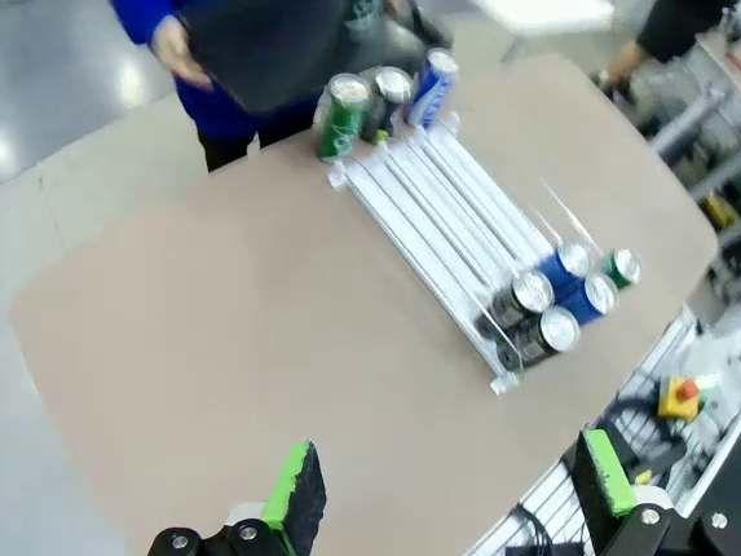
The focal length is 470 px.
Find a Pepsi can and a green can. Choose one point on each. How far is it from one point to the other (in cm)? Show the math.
Pepsi can: at (592, 298), depth ≈ 52.1 cm
Green can: at (622, 264), depth ≈ 55.6 cm
Offset in the image plane ≈ 7.3 cm
Depth offset = 55.6 - 52.1 = 3.5 cm
Straight-line distance = √(offset in the image plane² + depth offset²) = √(7.3² + 3.5²) = 8.1 cm
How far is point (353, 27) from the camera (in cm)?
57.5
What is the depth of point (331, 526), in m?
0.49
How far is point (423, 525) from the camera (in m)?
0.52
